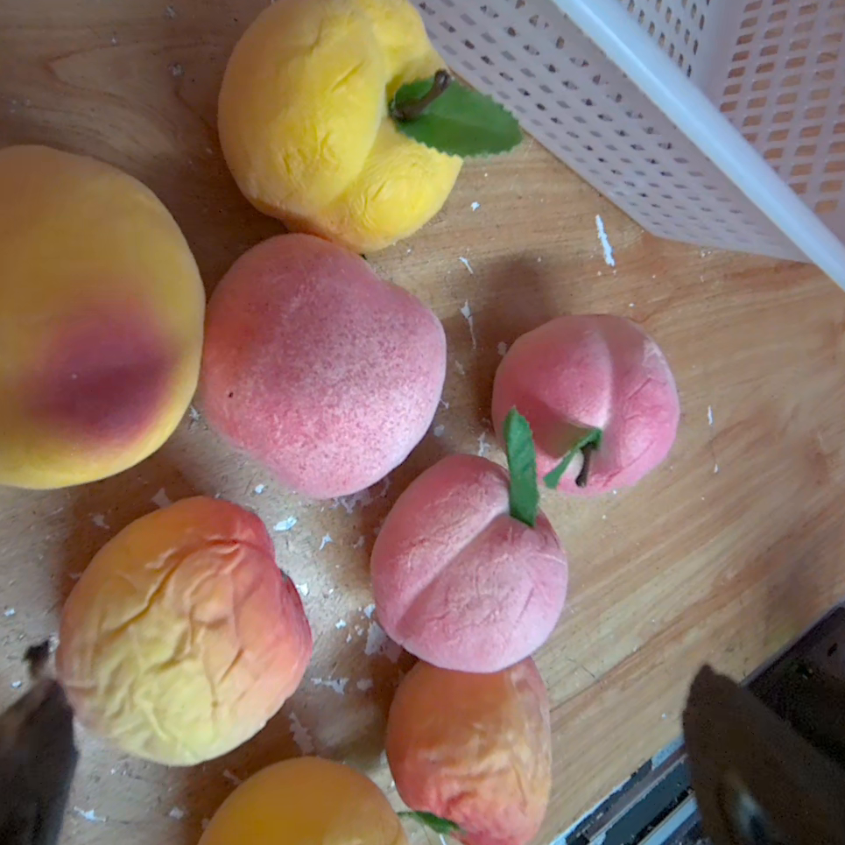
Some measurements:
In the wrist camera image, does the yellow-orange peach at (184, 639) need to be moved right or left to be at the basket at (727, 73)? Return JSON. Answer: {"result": "right"}
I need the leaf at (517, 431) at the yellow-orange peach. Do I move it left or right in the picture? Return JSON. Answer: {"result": "left"}
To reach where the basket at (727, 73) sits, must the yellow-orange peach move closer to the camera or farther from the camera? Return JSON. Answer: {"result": "farther"}
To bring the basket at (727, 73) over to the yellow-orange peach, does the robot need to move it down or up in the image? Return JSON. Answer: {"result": "down"}
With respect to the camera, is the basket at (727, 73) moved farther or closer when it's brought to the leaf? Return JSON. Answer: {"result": "closer"}
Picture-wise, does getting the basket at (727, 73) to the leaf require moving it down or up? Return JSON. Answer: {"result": "down"}
